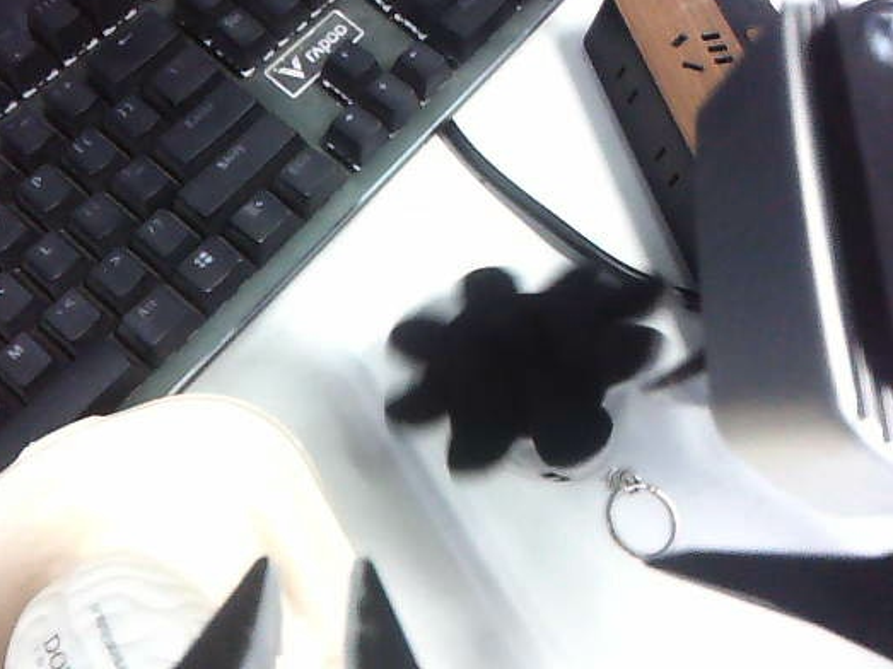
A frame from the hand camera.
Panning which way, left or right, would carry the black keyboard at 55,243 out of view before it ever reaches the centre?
right
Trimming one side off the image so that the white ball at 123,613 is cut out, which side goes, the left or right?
left
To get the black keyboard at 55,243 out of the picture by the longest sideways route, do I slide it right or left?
right
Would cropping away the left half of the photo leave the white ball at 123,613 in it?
no
